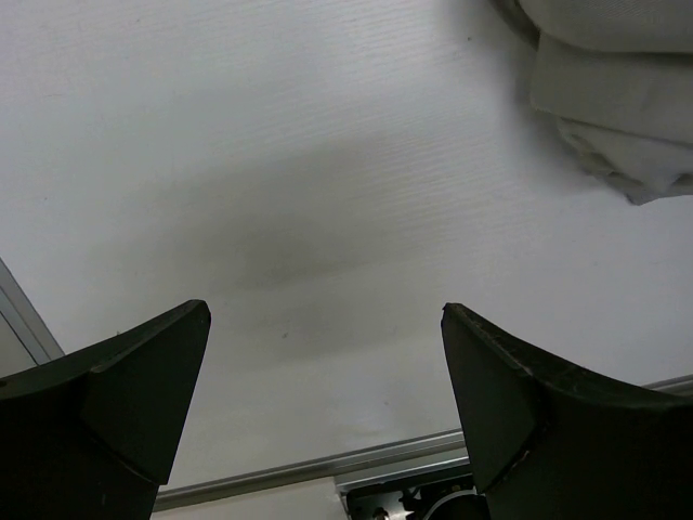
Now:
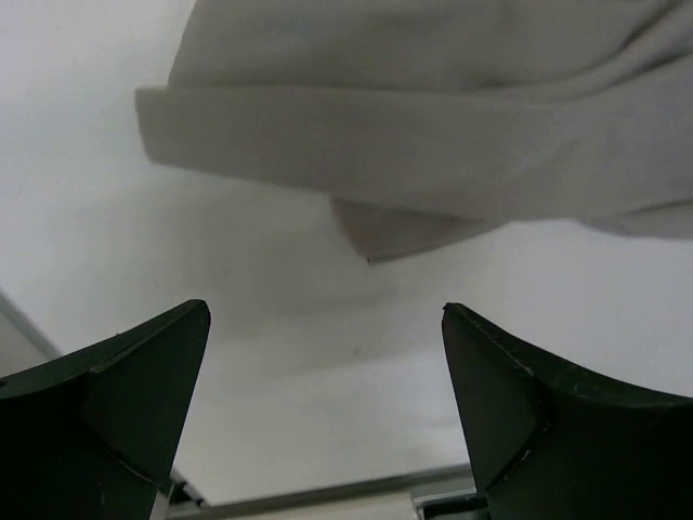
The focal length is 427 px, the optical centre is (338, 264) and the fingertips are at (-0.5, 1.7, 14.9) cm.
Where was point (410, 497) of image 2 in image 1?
[334, 483]
